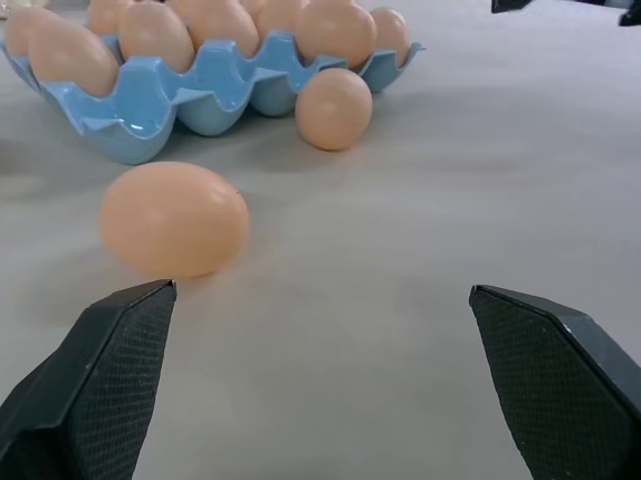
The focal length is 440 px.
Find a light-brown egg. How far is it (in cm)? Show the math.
Pixel: (334, 105)
Edge pixels: (305, 138), (363, 80)
Apparent span = √((363 − 305)² + (138 − 80)²) = 82 px
Real span ≈ 4.2 cm
Distance = focal length × real span ÷ apparent span = 440 × 4.2 ÷ 82 = 22.5 cm
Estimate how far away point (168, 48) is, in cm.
23.3
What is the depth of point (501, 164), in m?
0.236
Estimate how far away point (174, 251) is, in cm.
13.8
